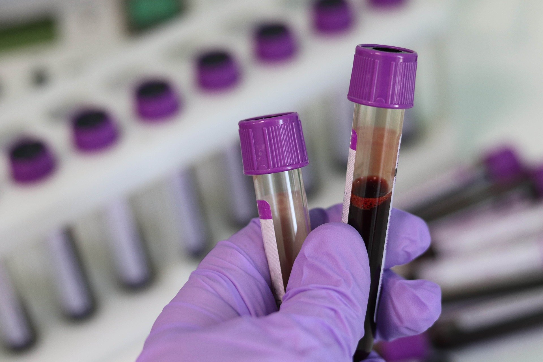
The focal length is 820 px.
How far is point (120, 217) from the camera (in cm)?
30.2
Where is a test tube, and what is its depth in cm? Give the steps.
Pixel: (278, 189)
Edge pixels: (271, 115), (279, 303)
Size in pixels = √((279 - 271)² + (303 - 115)²) = 188 px
Real size ≈ 4.6 cm
Depth = focal length · real size / size in pixels = 820 · 4.6 / 188 = 20.1 cm
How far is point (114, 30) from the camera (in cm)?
36.6
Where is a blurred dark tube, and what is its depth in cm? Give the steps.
Pixel: (470, 185)
Edge pixels: (407, 208), (522, 166)
Size in pixels = √((522 - 407)² + (208 - 166)²) = 122 px
Real size ≈ 5.3 cm
Depth = focal length · real size / size in pixels = 820 · 5.3 / 122 = 35.6 cm
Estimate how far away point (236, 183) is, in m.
0.328
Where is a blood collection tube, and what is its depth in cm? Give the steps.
Pixel: (374, 154)
Edge pixels: (361, 359), (383, 46)
Size in pixels = √((383 - 361)² + (359 - 46)²) = 314 px
Real size ≈ 7.5 cm
Depth = focal length · real size / size in pixels = 820 · 7.5 / 314 = 19.6 cm
